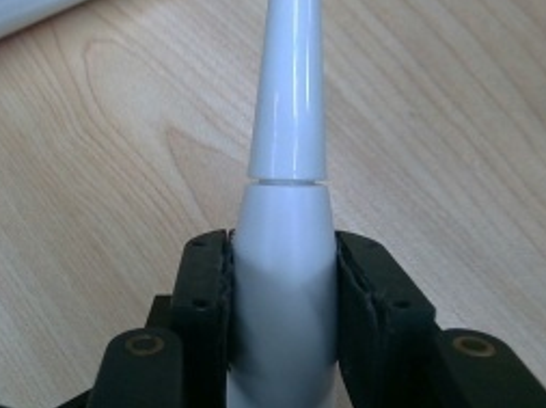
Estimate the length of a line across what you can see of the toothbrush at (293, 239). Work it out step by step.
Real size ≈ 2.0 cm
Edges: (234, 237), (333, 242)
Size in the image = √((333 − 234)² + (242 − 237)²) = 99 px
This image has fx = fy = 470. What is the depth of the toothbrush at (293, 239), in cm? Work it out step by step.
Depth = focal length × real size ÷ size in the image = 470 × 2.0 ÷ 99 = 9.5 cm
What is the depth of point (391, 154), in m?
0.145
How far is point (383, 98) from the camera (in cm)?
14.7
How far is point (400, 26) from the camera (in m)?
0.149
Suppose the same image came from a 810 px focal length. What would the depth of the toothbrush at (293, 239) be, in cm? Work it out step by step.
Depth = focal length × real size ÷ size in the image = 810 × 2.0 ÷ 99 = 16.4 cm
